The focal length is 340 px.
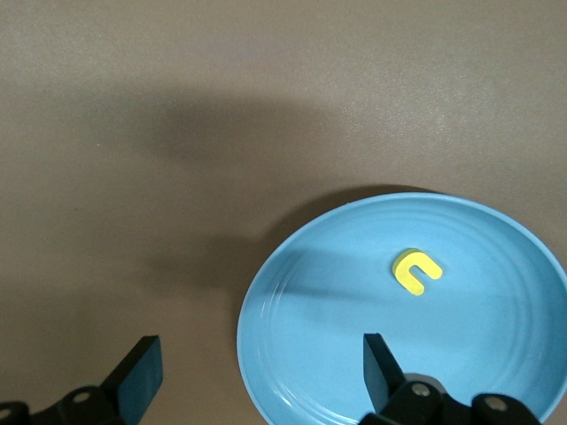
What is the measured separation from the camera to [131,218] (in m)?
0.219

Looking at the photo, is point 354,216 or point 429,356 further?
point 429,356

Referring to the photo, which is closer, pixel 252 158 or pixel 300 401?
pixel 252 158

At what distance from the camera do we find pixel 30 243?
22.9cm

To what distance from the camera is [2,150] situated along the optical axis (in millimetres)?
213

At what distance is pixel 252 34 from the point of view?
185 mm

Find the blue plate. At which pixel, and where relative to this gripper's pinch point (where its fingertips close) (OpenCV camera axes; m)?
[353,336], offset (0.056, 0.021, 0.061)

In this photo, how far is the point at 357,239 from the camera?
206mm

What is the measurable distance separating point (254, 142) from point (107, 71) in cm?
9.4

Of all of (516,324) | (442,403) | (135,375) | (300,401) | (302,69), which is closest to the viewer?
(442,403)

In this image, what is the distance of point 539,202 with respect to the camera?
0.197 m

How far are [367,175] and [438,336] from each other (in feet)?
0.379

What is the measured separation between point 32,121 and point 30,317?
14.0 cm

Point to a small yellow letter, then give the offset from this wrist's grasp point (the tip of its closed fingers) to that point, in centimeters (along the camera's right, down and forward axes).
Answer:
(404, 268), offset (8.1, -2.7, 3.9)

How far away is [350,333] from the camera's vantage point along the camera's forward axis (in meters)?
0.225

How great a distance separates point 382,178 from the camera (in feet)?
0.657

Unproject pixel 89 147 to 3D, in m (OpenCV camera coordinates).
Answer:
(-0.120, -0.041, 0.208)

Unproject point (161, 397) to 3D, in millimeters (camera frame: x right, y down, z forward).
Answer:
(-93, 138, 255)

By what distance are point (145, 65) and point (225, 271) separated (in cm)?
13.2
